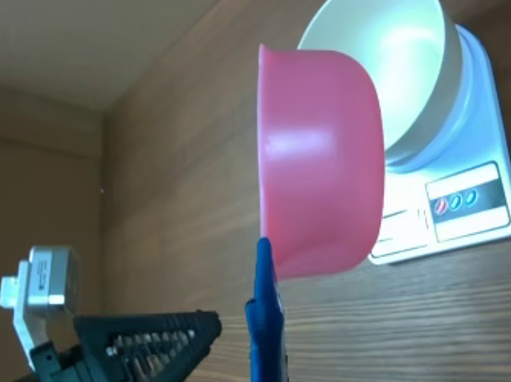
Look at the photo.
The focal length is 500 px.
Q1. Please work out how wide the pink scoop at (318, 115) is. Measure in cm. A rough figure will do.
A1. About 4cm.

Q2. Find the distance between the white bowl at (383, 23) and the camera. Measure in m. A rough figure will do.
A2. Depth: 0.45m.

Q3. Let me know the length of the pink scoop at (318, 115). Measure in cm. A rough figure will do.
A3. 6cm.

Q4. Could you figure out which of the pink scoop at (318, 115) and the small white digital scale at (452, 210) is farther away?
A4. The small white digital scale is deeper.

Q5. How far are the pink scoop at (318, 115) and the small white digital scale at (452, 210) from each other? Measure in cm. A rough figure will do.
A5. It's about 33cm.

